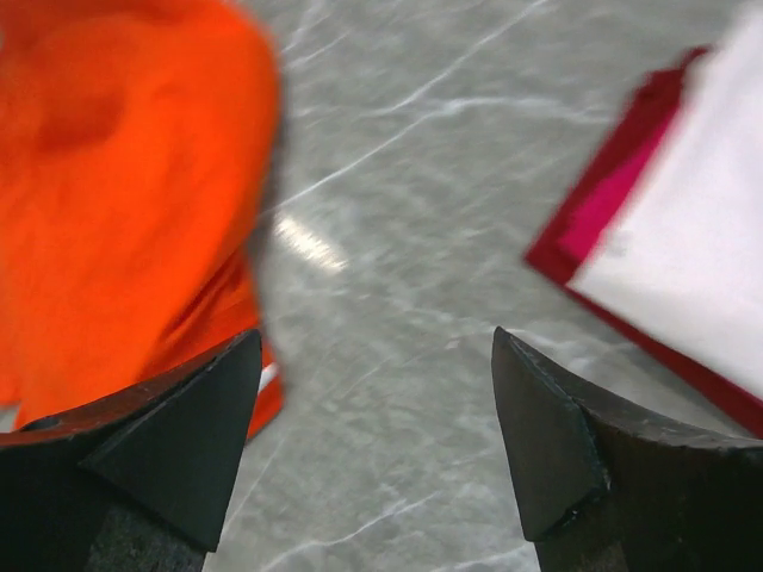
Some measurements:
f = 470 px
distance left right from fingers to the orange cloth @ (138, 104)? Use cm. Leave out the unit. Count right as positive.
-18.9

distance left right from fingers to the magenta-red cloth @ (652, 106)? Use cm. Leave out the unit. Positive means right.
+19.9

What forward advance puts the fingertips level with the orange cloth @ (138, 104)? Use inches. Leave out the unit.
9.8

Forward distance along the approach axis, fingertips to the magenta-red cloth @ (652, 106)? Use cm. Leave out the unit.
24.4

